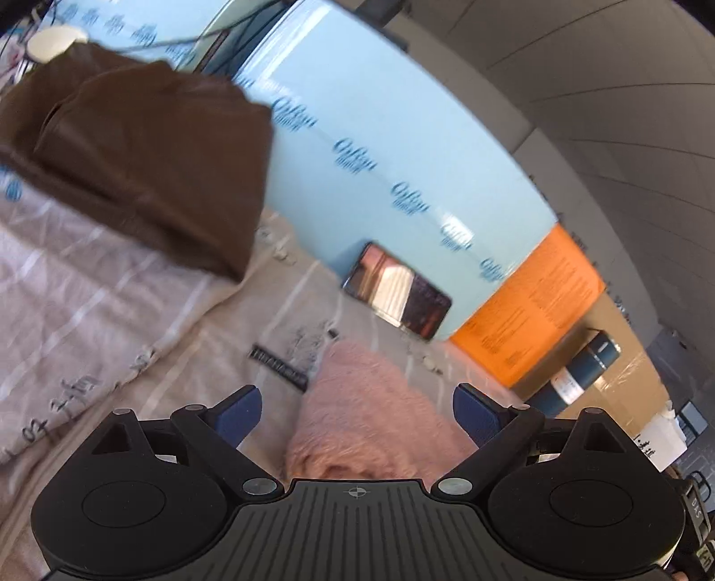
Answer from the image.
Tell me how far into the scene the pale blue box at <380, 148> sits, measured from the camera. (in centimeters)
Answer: 36.5 centimeters
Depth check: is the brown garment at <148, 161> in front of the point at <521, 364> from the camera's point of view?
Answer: yes
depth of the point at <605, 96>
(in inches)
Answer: 67.6 inches
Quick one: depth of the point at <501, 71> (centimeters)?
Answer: 271.7 centimeters
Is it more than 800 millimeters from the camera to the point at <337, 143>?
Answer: no
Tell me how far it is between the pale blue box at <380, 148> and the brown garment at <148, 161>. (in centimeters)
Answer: 26.7 centimeters
